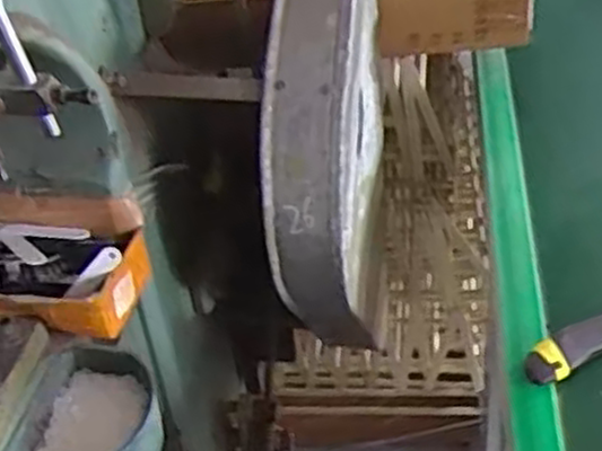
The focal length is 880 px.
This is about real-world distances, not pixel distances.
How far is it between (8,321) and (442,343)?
3.189ft

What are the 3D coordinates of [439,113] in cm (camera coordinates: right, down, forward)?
(21.4, -17.3, 134.2)

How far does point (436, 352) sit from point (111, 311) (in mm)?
956

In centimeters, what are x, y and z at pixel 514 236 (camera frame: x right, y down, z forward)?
(23.2, 1.2, 94.0)

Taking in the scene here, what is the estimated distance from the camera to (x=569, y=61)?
1.244 metres

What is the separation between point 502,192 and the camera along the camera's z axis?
0.958 metres

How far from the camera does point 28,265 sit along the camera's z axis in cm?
77.9

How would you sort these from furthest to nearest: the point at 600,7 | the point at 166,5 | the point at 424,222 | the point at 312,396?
the point at 312,396 > the point at 424,222 > the point at 600,7 > the point at 166,5

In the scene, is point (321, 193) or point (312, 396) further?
point (312, 396)

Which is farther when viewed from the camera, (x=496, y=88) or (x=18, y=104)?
(x=496, y=88)

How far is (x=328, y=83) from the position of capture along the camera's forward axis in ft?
2.442

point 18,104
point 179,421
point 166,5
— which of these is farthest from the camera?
point 179,421

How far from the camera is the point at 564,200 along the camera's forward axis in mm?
1006

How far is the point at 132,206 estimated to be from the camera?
0.799 meters

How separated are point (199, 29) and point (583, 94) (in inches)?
21.81

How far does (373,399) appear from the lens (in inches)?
66.84

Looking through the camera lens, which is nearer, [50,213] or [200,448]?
[50,213]

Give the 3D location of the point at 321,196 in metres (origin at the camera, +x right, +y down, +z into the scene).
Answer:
(0.018, -0.026, 0.777)

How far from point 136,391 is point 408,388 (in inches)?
37.43

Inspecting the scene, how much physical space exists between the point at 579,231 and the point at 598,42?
1.433ft

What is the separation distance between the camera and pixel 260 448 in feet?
3.739

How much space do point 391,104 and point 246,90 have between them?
0.479 metres

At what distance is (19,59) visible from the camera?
0.566 metres
